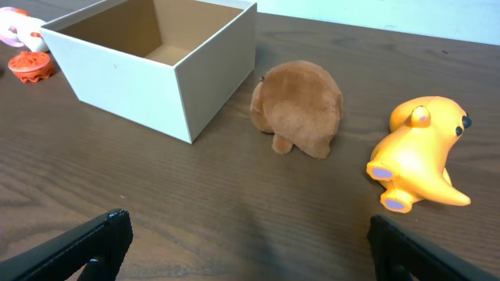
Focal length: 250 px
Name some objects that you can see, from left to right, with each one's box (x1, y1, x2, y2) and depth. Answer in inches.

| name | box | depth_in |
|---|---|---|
| white and pink toy | [0, 7, 48, 52] | 16.1 |
| orange round toy | [9, 52, 55, 83] | 14.3 |
| white cardboard box | [41, 0, 256, 143] | 8.8 |
| brown plush toy | [251, 61, 343, 158] | 9.6 |
| yellow dog toy | [367, 96, 471, 213] | 8.3 |

